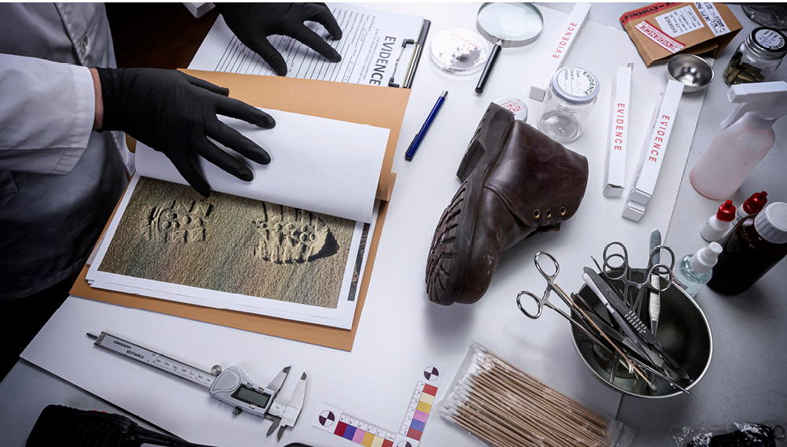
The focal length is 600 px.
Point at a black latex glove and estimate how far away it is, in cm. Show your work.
Pixel: (181, 119)
Opposite edges: (101, 83), (269, 160)
Size in the image = sqrt((269 - 101)**2 + (160 - 83)**2) = 185 px
Physical size ~ 20.8 cm
Depth = focal length * physical size / size in the image = 600 * 20.8 / 185 = 67.5 cm
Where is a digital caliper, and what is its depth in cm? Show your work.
Pixel: (219, 382)
Opposite edges: (87, 335), (300, 411)
Size in the image = sqrt((300 - 87)**2 + (411 - 335)**2) = 226 px
Physical size ~ 22.3 cm
Depth = focal length * physical size / size in the image = 600 * 22.3 / 226 = 59.2 cm
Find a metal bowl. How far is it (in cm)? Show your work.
Pixel: (672, 338)
Opposite edges: (579, 355), (710, 334)
Size in the image = sqrt((710 - 579)**2 + (355 - 334)**2) = 133 px
Physical size ~ 12.8 cm
Depth = focal length * physical size / size in the image = 600 * 12.8 / 133 = 57.7 cm
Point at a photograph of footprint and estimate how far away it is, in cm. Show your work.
Pixel: (230, 245)
Opposite edges: (117, 229), (356, 262)
Size in the image = sqrt((356 - 117)**2 + (262 - 229)**2) = 241 px
Physical size ~ 26.8 cm
Depth = focal length * physical size / size in the image = 600 * 26.8 / 241 = 66.7 cm
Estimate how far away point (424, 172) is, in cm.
71.1
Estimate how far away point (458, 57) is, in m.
0.790
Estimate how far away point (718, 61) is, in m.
0.795
